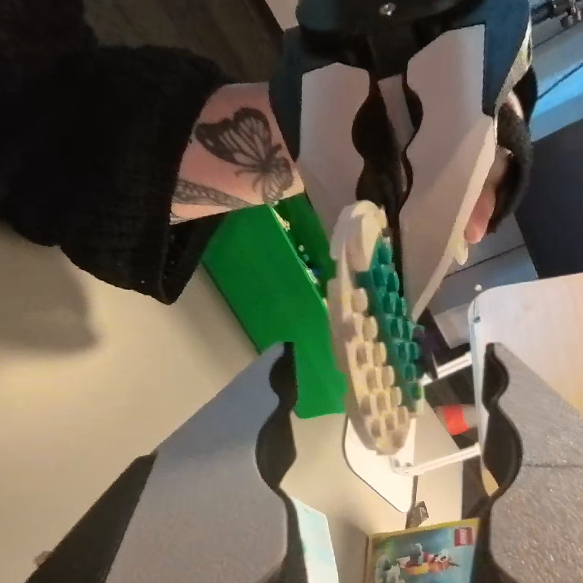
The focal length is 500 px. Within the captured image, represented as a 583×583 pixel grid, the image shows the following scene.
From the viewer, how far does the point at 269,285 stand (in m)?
0.491

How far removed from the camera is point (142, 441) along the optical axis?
0.390 m

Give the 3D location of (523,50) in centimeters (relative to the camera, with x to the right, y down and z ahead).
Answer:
(7.3, -7.2, 16.0)

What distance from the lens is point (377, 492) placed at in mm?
600

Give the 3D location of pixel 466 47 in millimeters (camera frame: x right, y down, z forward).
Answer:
(57, -75, 169)

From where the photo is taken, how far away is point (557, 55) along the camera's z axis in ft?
8.140

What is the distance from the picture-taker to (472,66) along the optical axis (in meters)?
0.162

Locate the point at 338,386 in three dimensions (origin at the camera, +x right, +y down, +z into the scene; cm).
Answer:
(5.0, 9.6, 49.4)

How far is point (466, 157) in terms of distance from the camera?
14.6cm

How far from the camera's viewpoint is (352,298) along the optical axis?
107mm

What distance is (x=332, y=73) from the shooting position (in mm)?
192

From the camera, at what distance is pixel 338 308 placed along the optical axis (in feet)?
0.333
